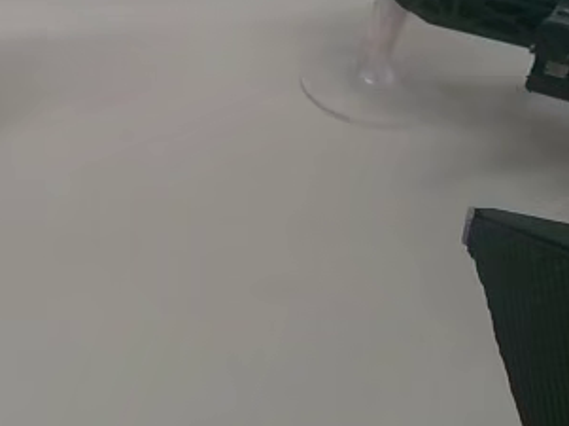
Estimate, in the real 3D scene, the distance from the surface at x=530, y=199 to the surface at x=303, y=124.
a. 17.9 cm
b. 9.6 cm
b. 9.6 cm

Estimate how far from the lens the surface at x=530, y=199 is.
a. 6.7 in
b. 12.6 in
b. 12.6 in

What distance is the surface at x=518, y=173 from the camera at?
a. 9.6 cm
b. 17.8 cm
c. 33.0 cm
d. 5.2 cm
c. 33.0 cm

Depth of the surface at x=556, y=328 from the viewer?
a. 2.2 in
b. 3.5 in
b. 3.5 in

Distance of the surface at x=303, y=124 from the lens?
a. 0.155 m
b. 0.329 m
b. 0.329 m

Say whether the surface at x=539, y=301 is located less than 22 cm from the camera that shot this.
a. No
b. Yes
b. Yes

